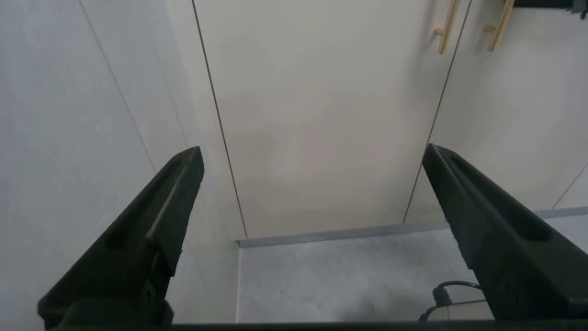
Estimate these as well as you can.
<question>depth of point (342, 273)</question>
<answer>77.6 cm or so.</answer>
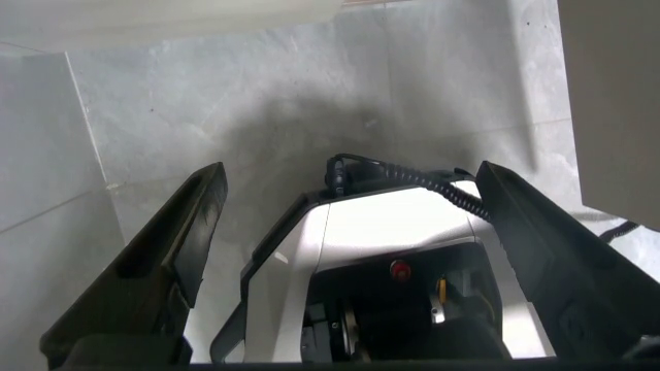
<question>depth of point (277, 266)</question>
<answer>45.8 cm or so.</answer>
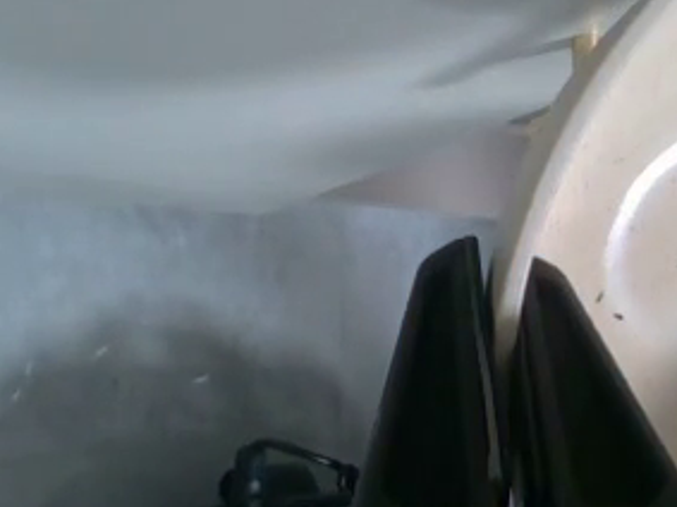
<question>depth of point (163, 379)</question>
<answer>75.7 cm or so.</answer>
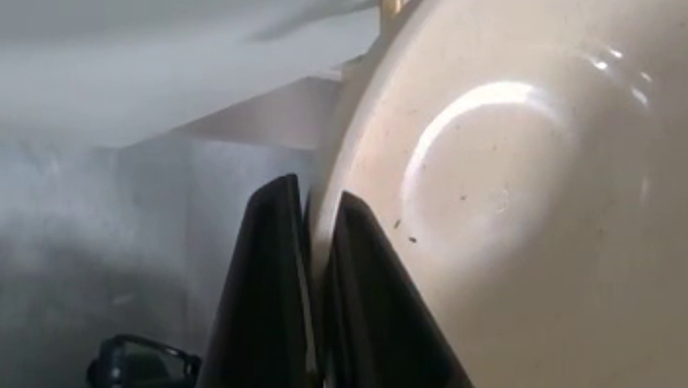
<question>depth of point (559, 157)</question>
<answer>18.0 cm or so.</answer>
